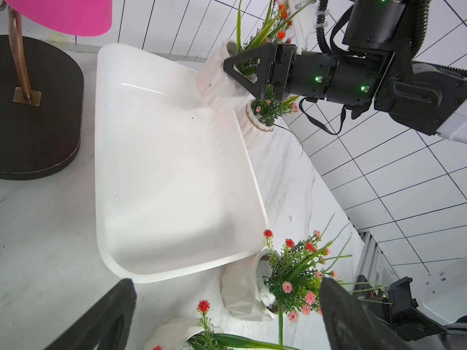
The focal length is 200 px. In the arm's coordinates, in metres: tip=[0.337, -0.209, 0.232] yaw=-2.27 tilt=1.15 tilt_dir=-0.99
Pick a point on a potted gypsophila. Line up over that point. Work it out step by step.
Potted gypsophila: pixel (187, 333)
Spot straight below the gripper: (128, 306)
Error right in the image ≈ 0.046 m
Error up in the image ≈ -0.024 m
Image right, in the arm's axes = (cos(yaw), sin(yaw)) = (cos(-2.27), sin(-2.27)) = (-0.644, -0.765)
Image up, in the arm's axes = (-sin(yaw), cos(yaw)) = (0.765, -0.644)
Move = error right × image right + error up × image up = 0.046 × (-0.644, -0.765) + (-0.024) × (0.765, -0.644) = (-0.048, -0.020) m
Goal = tip + move = (0.337, -0.209) + (-0.048, -0.020) = (0.289, -0.229) m
Distance to move = √((-0.048)² + (-0.020)²) = 0.052 m
Lined up before the move (within 0.02 m)? 0.052 ≥ 0.02, so no
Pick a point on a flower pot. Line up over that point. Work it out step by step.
Flower pot: pixel (222, 92)
Spot straight below the gripper: (128, 306)
Error right in the image ≈ 0.054 m
Error up in the image ≈ 0.290 m
Image right, in the arm's axes = (cos(yaw), sin(yaw)) = (cos(-2.27), sin(-2.27)) = (-0.644, -0.765)
Image up, in the arm's axes = (-sin(yaw), cos(yaw)) = (0.765, -0.644)
Move = error right × image right + error up × image up = 0.054 × (-0.644, -0.765) + 0.290 × (0.765, -0.644) = (0.187, -0.228) m
Goal = tip + move = (0.337, -0.209) + (0.187, -0.228) = (0.524, -0.437) m
Distance to move = √(0.187² + (-0.228)²) = 0.295 m
Lined up before the move (within 0.02 m)? 0.295 ≥ 0.02, so no
